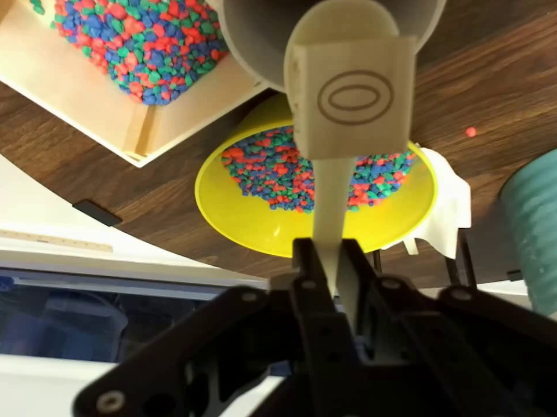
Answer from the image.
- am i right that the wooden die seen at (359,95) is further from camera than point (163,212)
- no
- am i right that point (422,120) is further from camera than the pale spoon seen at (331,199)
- yes
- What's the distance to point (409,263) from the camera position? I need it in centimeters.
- ~51.4 cm
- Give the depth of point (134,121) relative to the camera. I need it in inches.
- ~11.5 in
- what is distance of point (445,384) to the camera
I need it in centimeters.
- ~8.1 cm
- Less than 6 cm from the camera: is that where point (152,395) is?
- no
